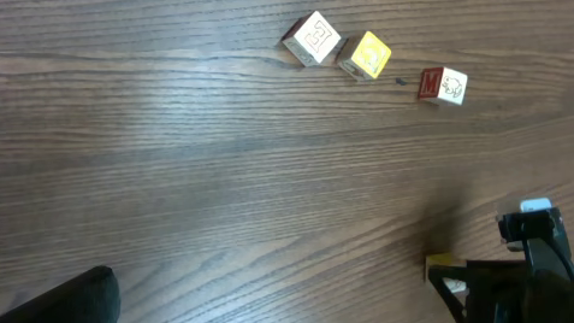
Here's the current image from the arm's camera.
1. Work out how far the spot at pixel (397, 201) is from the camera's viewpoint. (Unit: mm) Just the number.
388
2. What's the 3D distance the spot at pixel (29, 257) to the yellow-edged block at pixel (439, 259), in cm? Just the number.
36.3
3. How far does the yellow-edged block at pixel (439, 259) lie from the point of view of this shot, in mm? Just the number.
404
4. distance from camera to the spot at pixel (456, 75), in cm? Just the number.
35.5
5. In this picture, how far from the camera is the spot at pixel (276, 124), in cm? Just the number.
33.4
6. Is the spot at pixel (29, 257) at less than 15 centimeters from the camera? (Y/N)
N.
